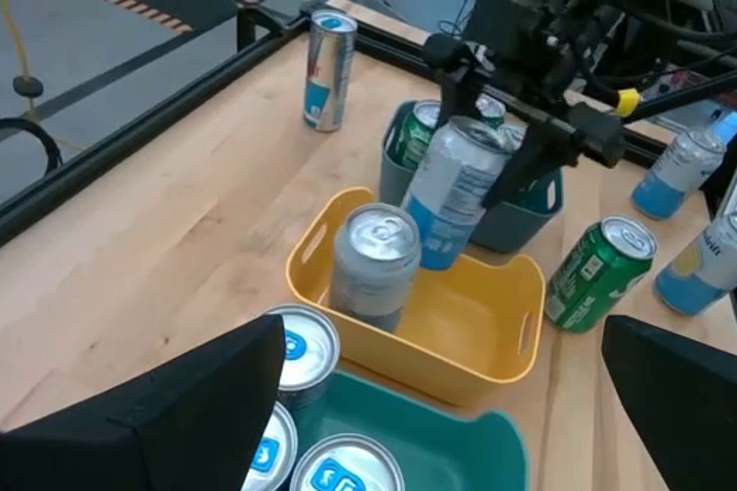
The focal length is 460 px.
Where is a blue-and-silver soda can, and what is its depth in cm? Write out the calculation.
Position in the image: (332, 30)
Edges: (306, 69), (348, 72)
Span in pixels = sqrt((348 - 306)^2 + (72 - 69)^2) = 42 px
True span: about 5.1 cm
Depth = focal length * true span / span in pixels = 460 * 5.1 / 42 = 55.9 cm
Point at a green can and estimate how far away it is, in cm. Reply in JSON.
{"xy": [608, 262], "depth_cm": 40.3}
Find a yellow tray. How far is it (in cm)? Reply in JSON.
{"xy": [480, 296], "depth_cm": 46.4}
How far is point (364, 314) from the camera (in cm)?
35.0
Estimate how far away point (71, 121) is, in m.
1.792
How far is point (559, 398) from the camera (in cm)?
42.4
